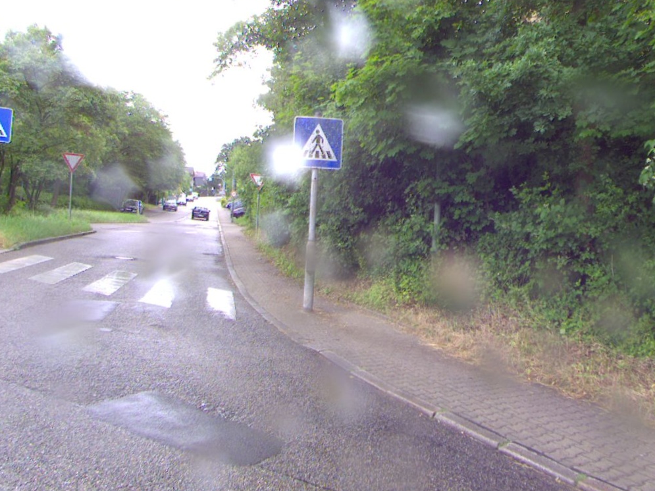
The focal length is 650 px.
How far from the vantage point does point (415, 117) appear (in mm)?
9654

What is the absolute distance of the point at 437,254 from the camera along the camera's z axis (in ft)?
35.0

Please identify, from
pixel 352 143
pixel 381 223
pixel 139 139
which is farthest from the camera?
pixel 139 139

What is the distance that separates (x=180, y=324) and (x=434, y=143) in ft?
14.9

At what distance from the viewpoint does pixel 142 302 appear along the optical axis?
10.7 meters

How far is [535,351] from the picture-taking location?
25.8 ft

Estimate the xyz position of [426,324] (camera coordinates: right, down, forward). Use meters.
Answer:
(1.47, 1.12, 9.49)

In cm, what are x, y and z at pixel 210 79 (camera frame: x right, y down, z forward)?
(-538, -748, 3107)

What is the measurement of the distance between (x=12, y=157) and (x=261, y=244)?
29.5 ft

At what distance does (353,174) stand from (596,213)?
4.84 m

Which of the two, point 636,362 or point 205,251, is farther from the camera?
point 205,251

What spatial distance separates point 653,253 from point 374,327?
4.09 meters

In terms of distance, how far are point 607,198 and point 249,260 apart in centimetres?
1470

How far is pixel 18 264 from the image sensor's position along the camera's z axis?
13.7 m

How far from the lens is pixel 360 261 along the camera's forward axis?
43.6ft

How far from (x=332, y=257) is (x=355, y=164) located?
1.95 meters

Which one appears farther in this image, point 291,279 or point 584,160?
point 291,279

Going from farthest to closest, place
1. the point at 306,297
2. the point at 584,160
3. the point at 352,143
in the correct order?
the point at 306,297 → the point at 352,143 → the point at 584,160

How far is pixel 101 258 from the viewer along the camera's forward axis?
672 inches

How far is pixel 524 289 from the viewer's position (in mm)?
9047

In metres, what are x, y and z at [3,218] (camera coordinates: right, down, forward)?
(-9.64, -0.79, 20.48)

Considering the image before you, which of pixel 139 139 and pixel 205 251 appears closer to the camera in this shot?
pixel 205 251

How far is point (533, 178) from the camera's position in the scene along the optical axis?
33.9ft
